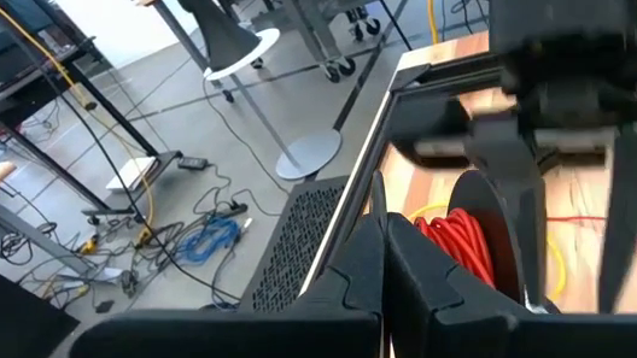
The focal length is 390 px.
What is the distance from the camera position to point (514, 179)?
0.176m

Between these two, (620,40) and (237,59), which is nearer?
(620,40)

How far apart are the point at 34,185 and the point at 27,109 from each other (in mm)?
1783

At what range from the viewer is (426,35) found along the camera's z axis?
7.932ft

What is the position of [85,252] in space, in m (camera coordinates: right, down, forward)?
(-1.421, 0.448, 2.489)

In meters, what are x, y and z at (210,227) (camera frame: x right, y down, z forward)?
(-0.543, 0.243, 2.031)

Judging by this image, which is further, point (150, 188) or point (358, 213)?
point (150, 188)

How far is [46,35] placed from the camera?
6.919 ft

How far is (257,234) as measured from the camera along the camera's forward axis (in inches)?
71.69

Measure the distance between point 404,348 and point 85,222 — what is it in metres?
3.153

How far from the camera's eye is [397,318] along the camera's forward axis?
0.081 meters

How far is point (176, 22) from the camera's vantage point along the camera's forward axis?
3.035m

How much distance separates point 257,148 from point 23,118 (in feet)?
4.030

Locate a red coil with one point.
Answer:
[459, 242]

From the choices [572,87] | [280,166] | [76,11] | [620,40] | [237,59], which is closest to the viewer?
[620,40]

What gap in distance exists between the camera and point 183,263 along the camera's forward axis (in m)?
1.941

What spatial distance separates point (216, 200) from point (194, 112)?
156.1 centimetres

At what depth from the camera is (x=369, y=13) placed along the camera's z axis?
2.929 meters
